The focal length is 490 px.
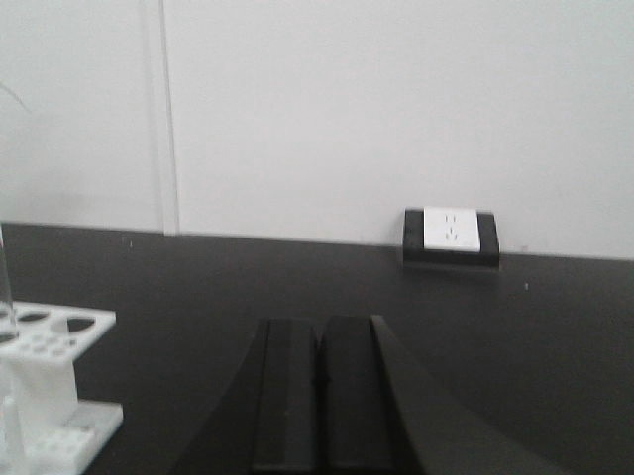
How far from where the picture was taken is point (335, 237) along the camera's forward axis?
89.5cm

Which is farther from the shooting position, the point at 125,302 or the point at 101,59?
the point at 101,59

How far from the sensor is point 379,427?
81mm

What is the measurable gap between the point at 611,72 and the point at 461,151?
0.810 feet

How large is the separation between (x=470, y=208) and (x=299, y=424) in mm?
810

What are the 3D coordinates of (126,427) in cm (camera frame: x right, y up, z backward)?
(-15.8, -16.8, -40.7)

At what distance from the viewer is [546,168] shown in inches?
31.75

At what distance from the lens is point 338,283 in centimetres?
70.8

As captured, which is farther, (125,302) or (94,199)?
(94,199)

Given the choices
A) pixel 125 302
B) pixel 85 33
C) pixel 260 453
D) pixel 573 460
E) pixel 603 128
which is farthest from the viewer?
pixel 85 33

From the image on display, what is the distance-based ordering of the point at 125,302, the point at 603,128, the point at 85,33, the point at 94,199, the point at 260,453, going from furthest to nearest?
the point at 94,199 > the point at 85,33 > the point at 603,128 > the point at 125,302 > the point at 260,453

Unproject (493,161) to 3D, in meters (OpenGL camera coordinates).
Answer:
(0.293, 0.103, -0.816)

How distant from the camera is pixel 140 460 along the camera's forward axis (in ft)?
1.22

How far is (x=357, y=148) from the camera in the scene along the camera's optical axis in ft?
2.77

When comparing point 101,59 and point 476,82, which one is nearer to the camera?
point 476,82

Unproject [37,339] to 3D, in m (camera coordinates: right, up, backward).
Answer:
(-0.202, -0.084, -0.355)

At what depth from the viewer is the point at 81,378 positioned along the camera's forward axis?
472mm

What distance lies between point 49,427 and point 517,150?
73.8 centimetres

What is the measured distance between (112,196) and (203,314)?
1.477 feet

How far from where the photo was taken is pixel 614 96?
2.505 feet

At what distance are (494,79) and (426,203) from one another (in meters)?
0.23

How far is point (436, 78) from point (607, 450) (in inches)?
23.00

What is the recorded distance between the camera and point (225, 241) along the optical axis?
2.907 feet
